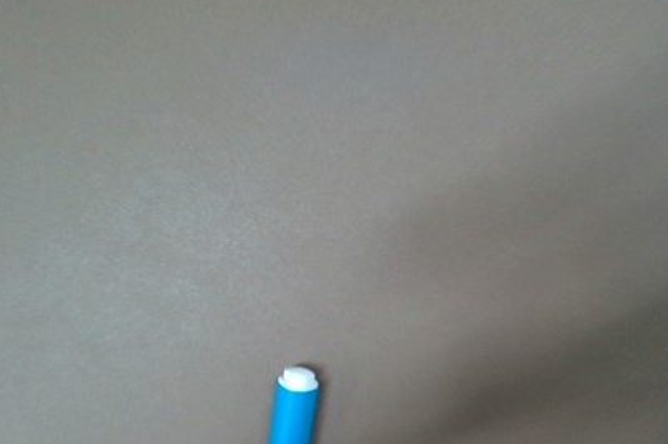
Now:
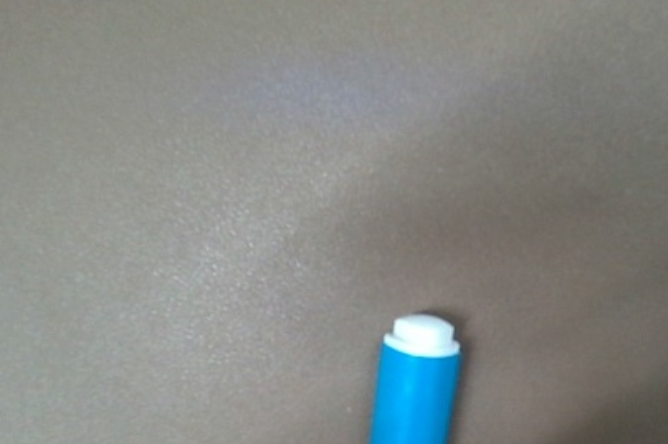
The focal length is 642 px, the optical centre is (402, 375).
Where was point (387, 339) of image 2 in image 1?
[280, 380]
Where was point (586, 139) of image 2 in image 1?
[382, 283]
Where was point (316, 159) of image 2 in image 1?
[244, 284]
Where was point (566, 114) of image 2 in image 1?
[372, 270]
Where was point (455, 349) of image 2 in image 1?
[315, 386]
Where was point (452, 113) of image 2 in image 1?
[315, 265]
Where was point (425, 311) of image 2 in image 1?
[301, 364]
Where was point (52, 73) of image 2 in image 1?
[99, 229]
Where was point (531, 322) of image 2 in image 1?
[356, 372]
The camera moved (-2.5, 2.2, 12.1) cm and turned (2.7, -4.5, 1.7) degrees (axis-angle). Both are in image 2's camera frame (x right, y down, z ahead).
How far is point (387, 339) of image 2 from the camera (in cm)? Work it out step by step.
In image 1: (280, 380)
Lens distortion: small
Without the rotation = (280, 380) rotated by (-2.7, 4.5, -1.7) degrees = (332, 413)
Disparity in y = 413 - 339 = 74 px
Pixels from centre = 413 - 375 = 38 px
Depth = (focal length * move down - pixels from centre * move ahead) / disparity = (642 * 2.2 - 38 * 12.1) / 74 = (1412.4 - 459.8) / 74 = 952.6 / 74 = 12.9 cm
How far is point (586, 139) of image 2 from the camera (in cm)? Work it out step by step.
In image 1: (382, 283)
Lens distortion: small
Without the rotation = (382, 283) rotated by (-2.7, 4.5, -1.7) degrees = (430, 314)
Disparity in y = 314 - 139 = 175 px
Pixels from centre = 314 - 375 = -61 px
Depth = (focal length * move down - pixels from centre * move ahead) / disparity = (642 * 2.2 - (-61) * 12.1) / 175 = (1412.4 - (-738.1)) / 175 = 2150.5 / 175 = 12.3 cm
